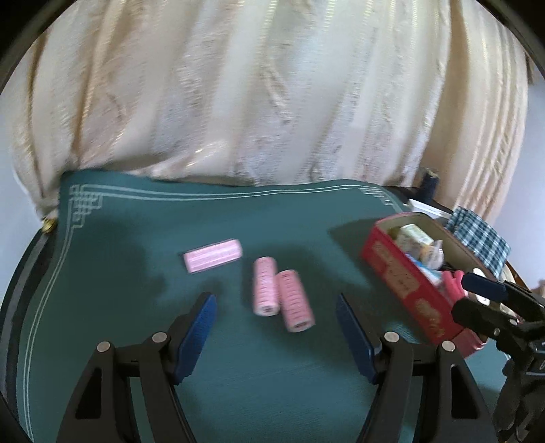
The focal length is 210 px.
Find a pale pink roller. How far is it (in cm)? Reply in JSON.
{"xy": [298, 314], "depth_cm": 20.1}
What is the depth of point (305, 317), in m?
0.198
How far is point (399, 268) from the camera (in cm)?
24.4
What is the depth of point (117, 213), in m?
0.314
